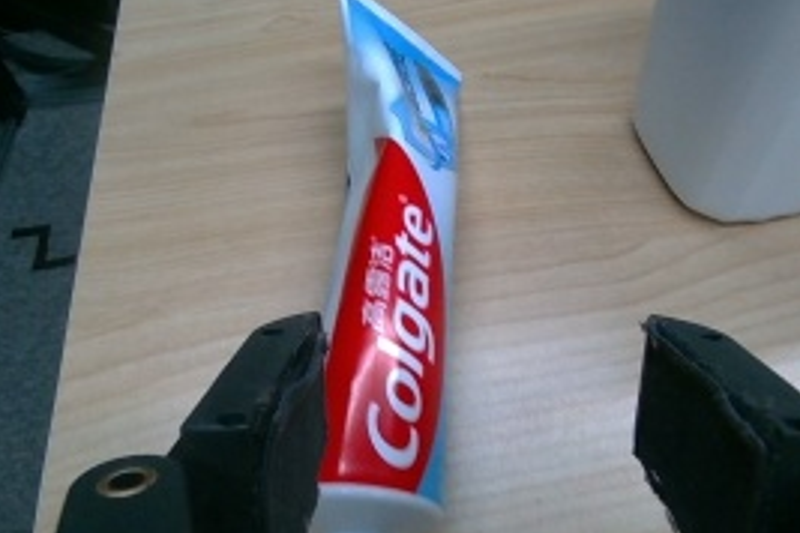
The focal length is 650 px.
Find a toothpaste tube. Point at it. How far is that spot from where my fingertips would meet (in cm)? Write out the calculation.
Where the fingertips would meet: at (478, 370), depth ≈ 11.4 cm
Toothpaste tube: at (382, 501), depth ≈ 13.6 cm
Forward = object depth − fingertip depth = 13.6 − 11.4 = 2.2 cm
Right of the fingertips ≈ -1.8 cm
Down from the fingertips ≈ 2.9 cm
Distance = √(forward² + right² + down²) = √(2.2² + (-1.8)² + 2.9²) = 4.1 cm
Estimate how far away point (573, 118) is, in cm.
24.4
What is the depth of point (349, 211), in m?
0.191
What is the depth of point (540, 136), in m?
0.240
